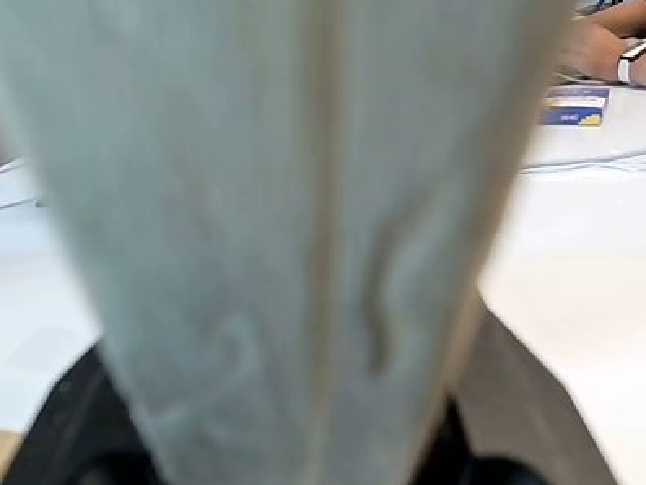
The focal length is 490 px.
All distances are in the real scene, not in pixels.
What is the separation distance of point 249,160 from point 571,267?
0.403m

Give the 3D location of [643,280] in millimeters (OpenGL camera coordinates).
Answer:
(228, -27, -371)

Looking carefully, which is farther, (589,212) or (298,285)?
(589,212)

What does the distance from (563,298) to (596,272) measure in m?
0.044

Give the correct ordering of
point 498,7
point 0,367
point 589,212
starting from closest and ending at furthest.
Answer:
1. point 498,7
2. point 0,367
3. point 589,212

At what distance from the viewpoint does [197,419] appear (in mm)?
57

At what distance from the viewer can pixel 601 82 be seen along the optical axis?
840 millimetres

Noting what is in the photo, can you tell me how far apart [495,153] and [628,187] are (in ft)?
1.770

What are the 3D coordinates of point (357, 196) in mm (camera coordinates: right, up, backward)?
(3, 4, -46)

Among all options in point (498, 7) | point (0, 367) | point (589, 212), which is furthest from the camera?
point (589, 212)

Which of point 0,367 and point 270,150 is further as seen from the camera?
point 0,367

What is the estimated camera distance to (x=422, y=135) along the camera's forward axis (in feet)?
0.144

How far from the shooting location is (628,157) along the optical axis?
1.858 ft

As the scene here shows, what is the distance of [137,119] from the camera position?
42 mm

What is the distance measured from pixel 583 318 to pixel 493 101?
1.123 feet

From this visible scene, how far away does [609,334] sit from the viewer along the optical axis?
326 mm

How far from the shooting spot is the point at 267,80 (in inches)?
1.61

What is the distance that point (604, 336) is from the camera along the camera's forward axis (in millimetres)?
325

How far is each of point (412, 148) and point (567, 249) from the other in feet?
1.372

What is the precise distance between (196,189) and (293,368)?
2.3 centimetres

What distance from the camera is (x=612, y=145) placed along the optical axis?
602mm

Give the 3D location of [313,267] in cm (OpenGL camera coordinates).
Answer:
(-0.1, -0.2, -4.9)

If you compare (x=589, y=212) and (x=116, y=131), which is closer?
(x=116, y=131)
